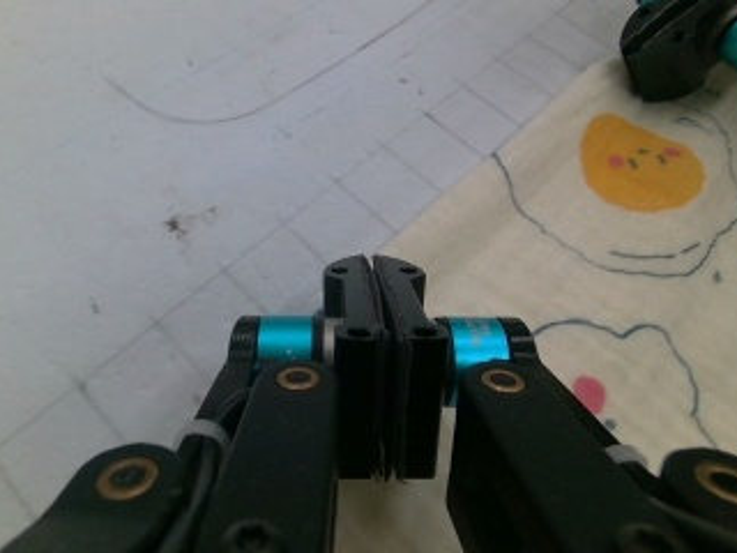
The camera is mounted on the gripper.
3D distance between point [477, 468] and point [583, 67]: 15.9 centimetres
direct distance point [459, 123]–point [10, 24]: 14.0 centimetres
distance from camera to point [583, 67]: 17.8 centimetres
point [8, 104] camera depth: 12.8 centimetres
